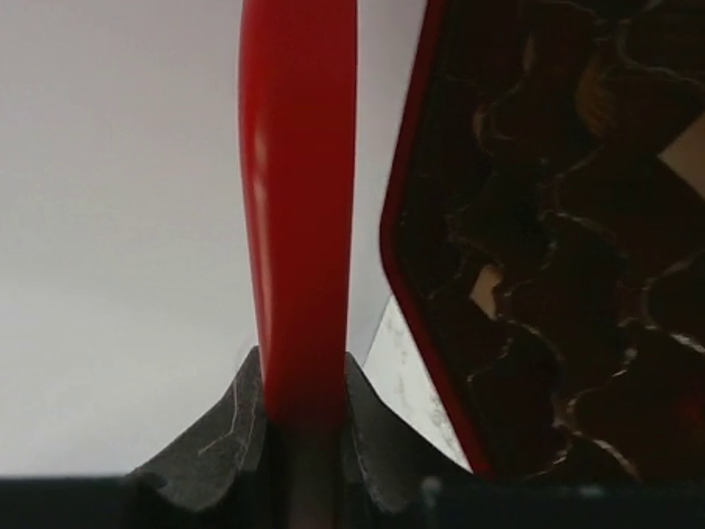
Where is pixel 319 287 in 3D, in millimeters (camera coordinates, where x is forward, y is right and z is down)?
(86, -5, 3)

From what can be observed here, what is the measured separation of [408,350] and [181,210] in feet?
0.59

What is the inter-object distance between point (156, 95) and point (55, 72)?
0.05 meters

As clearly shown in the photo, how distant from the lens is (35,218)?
0.34 m

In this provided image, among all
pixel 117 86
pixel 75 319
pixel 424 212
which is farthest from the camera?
pixel 75 319

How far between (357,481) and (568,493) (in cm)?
4.4

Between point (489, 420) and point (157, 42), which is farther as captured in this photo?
point (157, 42)

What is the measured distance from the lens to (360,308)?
0.49 meters

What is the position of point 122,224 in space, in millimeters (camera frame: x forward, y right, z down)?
(360, -139, -24)

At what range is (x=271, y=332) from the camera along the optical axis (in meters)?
0.09

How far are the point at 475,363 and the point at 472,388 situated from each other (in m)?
0.01

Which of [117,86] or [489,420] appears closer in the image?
[489,420]

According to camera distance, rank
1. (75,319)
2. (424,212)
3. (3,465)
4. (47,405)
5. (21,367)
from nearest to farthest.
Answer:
(424,212) < (75,319) < (21,367) < (47,405) < (3,465)

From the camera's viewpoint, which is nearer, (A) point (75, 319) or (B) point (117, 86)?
(B) point (117, 86)

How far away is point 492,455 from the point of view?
8.17 inches

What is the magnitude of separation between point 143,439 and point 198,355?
159 mm

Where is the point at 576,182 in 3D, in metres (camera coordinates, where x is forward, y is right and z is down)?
(0.172, 0.062, -0.022)

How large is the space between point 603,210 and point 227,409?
4.62 inches

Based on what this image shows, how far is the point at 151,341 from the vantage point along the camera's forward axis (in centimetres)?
45.9

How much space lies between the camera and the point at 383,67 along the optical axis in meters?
0.32

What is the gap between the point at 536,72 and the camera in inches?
7.65

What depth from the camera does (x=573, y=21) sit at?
0.588ft

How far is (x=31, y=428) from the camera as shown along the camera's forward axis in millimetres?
521
